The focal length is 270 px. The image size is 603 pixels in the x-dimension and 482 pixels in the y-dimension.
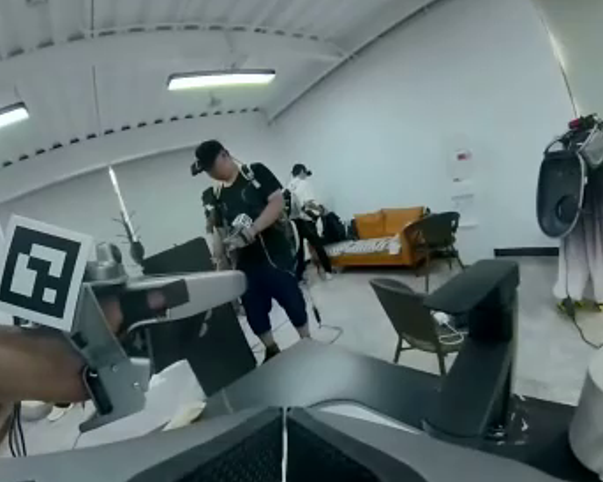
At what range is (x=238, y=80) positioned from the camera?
100.85 inches

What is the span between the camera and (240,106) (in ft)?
13.43

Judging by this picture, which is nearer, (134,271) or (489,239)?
(489,239)

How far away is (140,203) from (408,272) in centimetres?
365.8

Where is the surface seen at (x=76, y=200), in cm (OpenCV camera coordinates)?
(-307.1, -64.4, 301.8)

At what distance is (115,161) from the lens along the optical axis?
3.20 meters

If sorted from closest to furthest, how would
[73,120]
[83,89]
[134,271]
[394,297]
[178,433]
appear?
[178,433], [394,297], [83,89], [73,120], [134,271]

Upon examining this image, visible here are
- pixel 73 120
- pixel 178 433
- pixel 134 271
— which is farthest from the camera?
pixel 134 271

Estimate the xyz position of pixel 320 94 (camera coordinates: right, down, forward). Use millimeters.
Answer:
(270, -2089, 3622)

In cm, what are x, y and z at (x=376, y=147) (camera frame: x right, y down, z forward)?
(93.3, -117.9, 325.1)

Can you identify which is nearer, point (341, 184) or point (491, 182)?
point (491, 182)

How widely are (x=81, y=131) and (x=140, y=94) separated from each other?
0.97 m

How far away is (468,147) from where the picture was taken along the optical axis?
2457 millimetres

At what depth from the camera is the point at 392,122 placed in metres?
2.99

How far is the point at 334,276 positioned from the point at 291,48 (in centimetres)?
275.9

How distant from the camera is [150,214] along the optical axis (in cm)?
356.7

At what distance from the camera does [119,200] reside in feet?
10.93

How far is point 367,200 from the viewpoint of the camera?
358.6 centimetres

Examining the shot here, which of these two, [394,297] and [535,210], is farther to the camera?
[535,210]

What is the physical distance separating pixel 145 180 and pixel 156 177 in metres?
0.16

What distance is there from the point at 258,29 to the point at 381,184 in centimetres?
224.5

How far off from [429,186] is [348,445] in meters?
3.25

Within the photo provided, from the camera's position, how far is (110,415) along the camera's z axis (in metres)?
0.15
